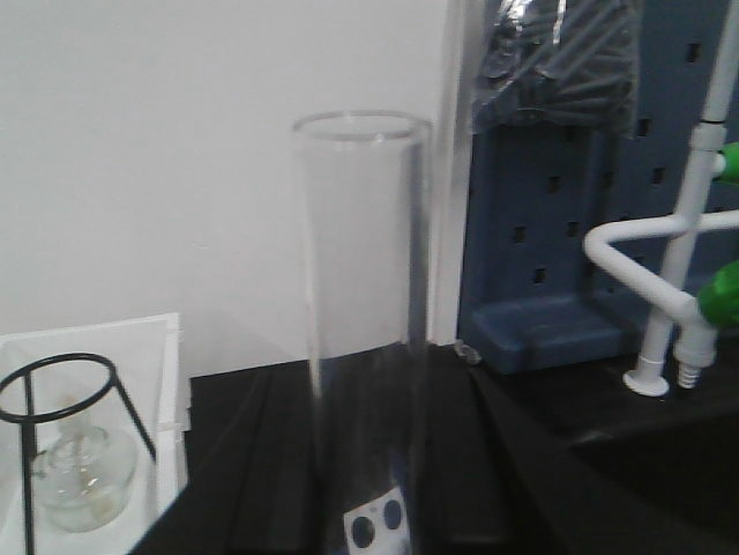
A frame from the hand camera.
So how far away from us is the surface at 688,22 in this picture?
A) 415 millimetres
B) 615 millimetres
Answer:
B) 615 millimetres
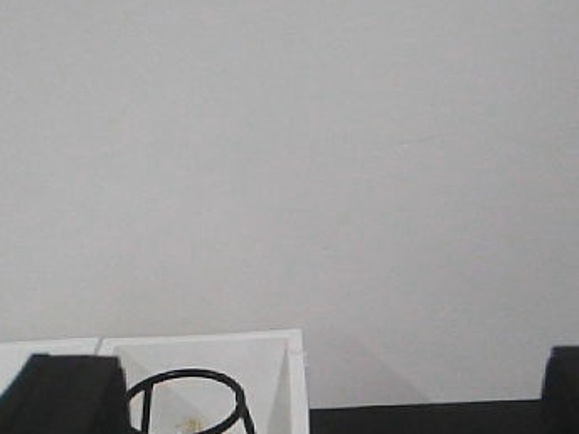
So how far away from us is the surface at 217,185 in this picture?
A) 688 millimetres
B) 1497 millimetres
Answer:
A) 688 millimetres
